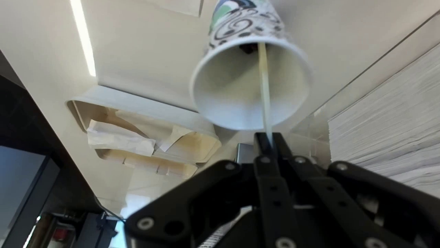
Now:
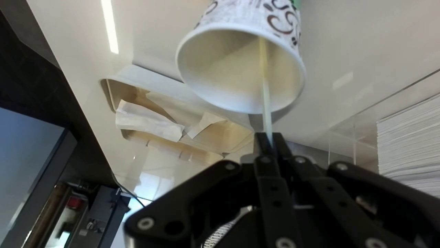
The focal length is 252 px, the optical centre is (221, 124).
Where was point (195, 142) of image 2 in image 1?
[169, 155]
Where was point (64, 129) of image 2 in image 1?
[45, 157]
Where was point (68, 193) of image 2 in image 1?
[53, 225]
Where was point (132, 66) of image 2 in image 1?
[98, 87]
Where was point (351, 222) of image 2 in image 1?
on the gripper
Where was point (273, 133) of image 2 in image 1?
on the gripper
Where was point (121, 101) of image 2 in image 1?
[91, 121]
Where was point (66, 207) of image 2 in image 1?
[52, 240]
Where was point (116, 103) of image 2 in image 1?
[86, 123]
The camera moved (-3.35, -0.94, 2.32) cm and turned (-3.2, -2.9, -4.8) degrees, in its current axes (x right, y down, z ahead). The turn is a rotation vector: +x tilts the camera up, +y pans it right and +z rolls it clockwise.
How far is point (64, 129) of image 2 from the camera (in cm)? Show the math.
In image 1: (45, 157)
Lens distortion: small
With the camera's turn undone = (45, 157) rotated by (3.2, 2.9, 4.8) degrees = (63, 128)
Shift in x = 63 - 64 = -1 px, too small to triangulate
Estimated depth ~ 304.9 cm
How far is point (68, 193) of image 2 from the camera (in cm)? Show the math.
In image 1: (53, 225)
Lens distortion: small
With the camera's turn undone = (53, 225) rotated by (3.2, 2.9, 4.8) degrees = (67, 193)
Shift in x = 67 - 68 = -1 px, too small to triangulate
Estimated depth ~ 517.4 cm
